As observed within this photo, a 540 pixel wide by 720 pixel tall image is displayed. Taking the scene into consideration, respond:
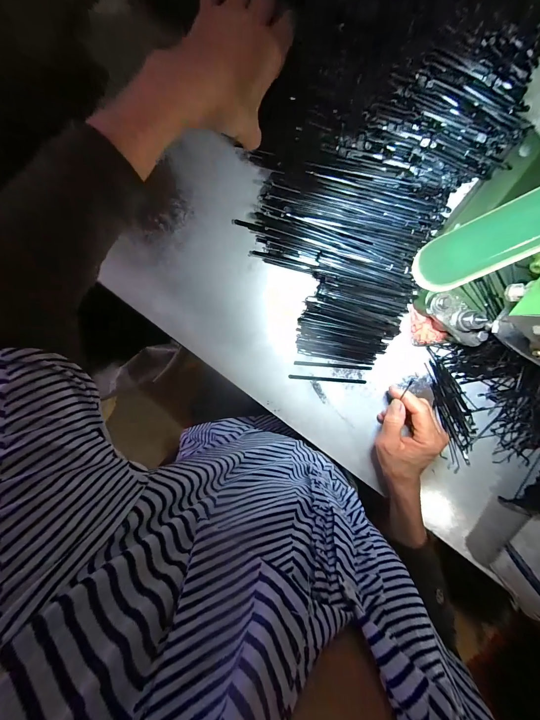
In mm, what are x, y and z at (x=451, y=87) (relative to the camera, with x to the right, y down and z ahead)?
(182, -273, 278)

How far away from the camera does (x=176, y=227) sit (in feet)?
1.04

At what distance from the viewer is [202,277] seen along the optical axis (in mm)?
329

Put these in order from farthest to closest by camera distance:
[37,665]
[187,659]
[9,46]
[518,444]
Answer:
[518,444] > [9,46] > [187,659] > [37,665]

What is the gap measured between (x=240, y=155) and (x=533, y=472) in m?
0.57

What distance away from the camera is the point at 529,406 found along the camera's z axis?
1.209 feet

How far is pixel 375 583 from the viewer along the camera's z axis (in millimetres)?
202

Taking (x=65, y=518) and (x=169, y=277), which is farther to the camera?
(x=169, y=277)

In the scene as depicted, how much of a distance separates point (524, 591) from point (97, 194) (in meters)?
0.67

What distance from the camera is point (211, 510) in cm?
19.8

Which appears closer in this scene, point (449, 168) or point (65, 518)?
point (65, 518)

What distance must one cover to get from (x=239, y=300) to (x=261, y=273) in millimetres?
42

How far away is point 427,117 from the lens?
0.28m

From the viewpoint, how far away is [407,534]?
34.3 cm

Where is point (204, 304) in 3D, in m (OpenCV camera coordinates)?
(-0.078, -0.067, 0.334)

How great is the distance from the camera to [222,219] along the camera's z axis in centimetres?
32.0

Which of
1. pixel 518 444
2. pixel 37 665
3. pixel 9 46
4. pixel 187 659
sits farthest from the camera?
pixel 518 444

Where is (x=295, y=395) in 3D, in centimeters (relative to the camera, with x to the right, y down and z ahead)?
(3.4, 4.6, 35.8)

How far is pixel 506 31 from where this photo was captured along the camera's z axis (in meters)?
0.28

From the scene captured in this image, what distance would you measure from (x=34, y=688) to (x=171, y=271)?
1.042ft

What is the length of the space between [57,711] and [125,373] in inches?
20.05

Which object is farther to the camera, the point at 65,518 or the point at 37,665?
the point at 65,518

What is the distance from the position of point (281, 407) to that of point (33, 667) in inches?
11.02
